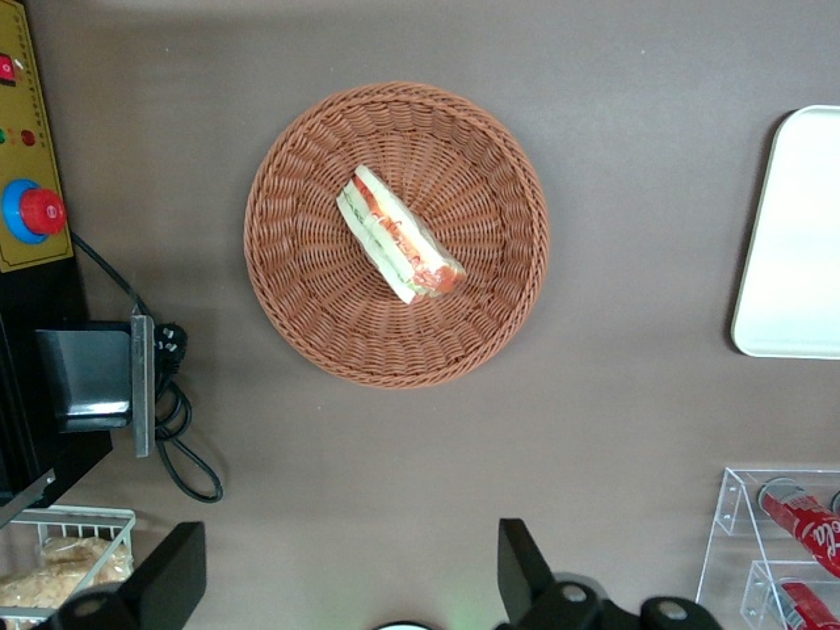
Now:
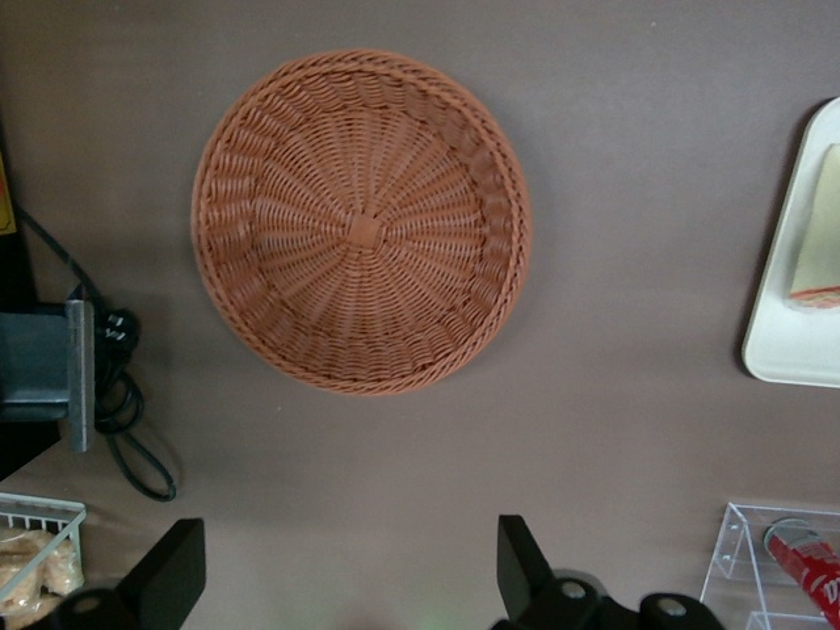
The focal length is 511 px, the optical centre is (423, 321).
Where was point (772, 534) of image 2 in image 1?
[765, 493]
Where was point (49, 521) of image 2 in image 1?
[101, 528]
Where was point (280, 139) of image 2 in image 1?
[319, 162]
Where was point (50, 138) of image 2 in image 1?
[103, 168]
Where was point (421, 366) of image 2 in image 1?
[454, 359]
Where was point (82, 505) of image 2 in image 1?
[131, 512]
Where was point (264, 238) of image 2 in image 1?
[305, 251]
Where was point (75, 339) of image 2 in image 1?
[139, 351]
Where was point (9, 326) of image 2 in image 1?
[73, 343]
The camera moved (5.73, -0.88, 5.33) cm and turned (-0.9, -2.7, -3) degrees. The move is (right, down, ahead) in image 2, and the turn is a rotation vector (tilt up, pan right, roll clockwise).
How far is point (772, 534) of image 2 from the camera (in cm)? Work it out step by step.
In image 1: (765, 493)
Lens distortion: small
Without the rotation = (765, 493) rotated by (0.9, 2.7, 3) degrees = (789, 508)
Disparity in y = 508 − 534 = -26 px
Pixels from centre = 508 − 321 = 187 px
Depth = (focal length × move down − pixels from centre × move ahead) ÷ disparity = (511 × (-0.88) − 187 × 5.33) ÷ (-26) = (-449.68 − 996.71) ÷ (-26) = -1446.39 ÷ (-26) = 55.6 cm
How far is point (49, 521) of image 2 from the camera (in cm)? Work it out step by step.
In image 1: (101, 528)
Lens distortion: small
Without the rotation = (101, 528) rotated by (0.9, 2.7, 3) degrees = (126, 497)
Disparity in x = 126 − 49 = 77 px
Pixels from centre = 126 − 423 = -297 px
Depth = (focal length × move right − pixels from centre × move ahead) ÷ disparity = (511 × 5.73 − (-297) × 5.33) ÷ 77 = (2928.03 − (-1583.01)) ÷ 77 = 4511.04 ÷ 77 = 58.6 cm
